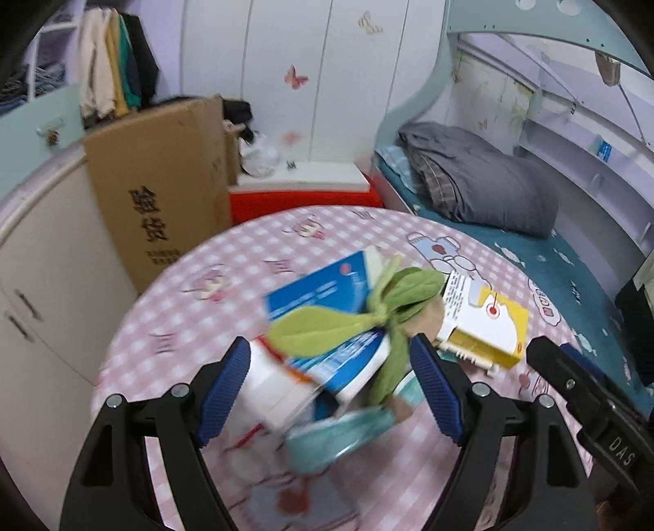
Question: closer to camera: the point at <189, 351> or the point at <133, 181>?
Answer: The point at <189, 351>.

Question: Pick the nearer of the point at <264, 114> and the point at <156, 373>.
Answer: The point at <156, 373>.

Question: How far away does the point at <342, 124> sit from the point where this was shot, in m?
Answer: 1.201m.

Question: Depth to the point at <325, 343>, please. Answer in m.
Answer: 0.150m.

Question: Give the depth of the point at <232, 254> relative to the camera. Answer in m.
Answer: 0.266m.

